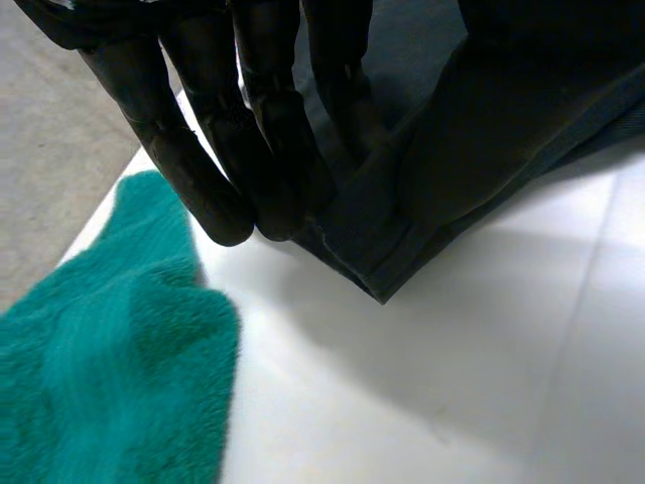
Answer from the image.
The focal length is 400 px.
From where the picture was taken, the towel seen at (91, 373) is about 16.9 cm away.
Looking through the camera, the spot at (37, 196) is about 47.1 cm away.
The z-distance from the camera to the spot at (150, 403) is 16.9 cm.
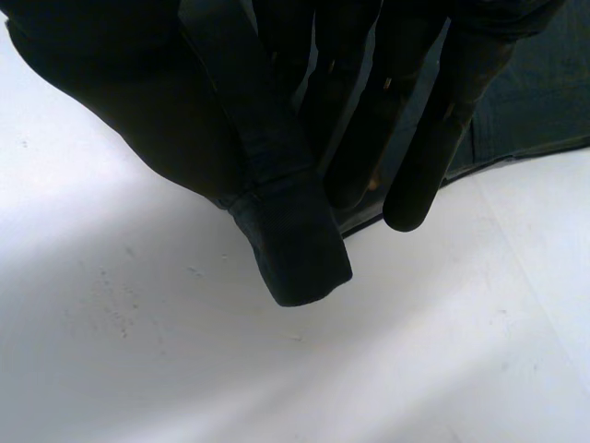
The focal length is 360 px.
From where the picture was taken, the spot at (50, 364) is about 15.1 cm away.
Looking through the camera, the spot at (122, 187) is about 17.6 cm away.
The z-distance from the camera to the spot at (100, 250) is 16.7 cm.
